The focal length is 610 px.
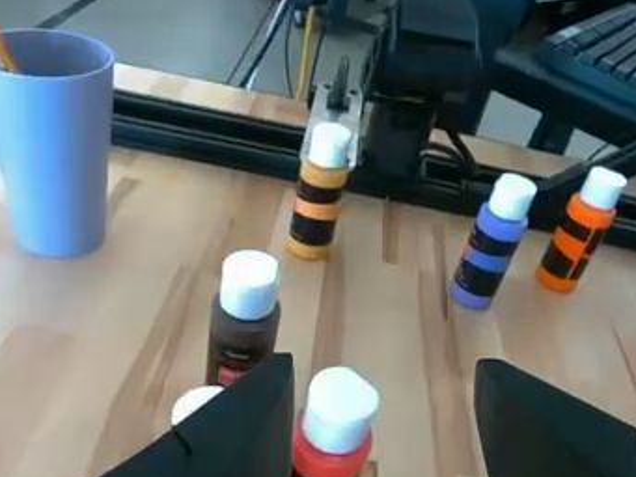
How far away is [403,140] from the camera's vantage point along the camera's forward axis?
524mm

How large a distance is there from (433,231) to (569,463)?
45.5 centimetres

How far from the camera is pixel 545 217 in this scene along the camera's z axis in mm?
542

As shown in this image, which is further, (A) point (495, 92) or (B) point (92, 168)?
(A) point (495, 92)

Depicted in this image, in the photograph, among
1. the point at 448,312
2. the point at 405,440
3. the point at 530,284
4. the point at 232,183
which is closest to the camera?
the point at 405,440

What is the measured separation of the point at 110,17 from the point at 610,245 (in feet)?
10.141

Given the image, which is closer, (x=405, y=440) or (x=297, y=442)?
(x=297, y=442)

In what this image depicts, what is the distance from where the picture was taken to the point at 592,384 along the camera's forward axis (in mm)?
397

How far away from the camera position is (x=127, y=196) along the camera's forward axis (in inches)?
18.90

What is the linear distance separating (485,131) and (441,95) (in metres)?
0.420

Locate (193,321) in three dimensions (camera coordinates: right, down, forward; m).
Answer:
(-0.079, 0.053, 0.381)

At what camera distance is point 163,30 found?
3108 millimetres

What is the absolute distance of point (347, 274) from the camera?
449 mm

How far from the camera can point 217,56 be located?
9.746 feet

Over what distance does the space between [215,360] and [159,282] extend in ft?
0.417

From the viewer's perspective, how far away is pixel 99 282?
395mm

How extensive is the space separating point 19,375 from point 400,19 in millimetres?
351

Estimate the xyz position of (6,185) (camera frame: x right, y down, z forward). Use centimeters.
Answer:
(-19.5, -3.3, 38.4)

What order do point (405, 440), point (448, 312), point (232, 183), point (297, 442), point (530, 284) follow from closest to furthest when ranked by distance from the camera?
point (297, 442) → point (405, 440) → point (448, 312) → point (530, 284) → point (232, 183)

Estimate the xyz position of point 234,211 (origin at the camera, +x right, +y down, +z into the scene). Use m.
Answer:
(-0.067, -0.021, 0.490)

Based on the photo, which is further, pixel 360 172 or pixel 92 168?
pixel 360 172

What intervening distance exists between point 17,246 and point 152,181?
0.414ft

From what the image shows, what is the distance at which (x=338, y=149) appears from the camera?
40.9 centimetres
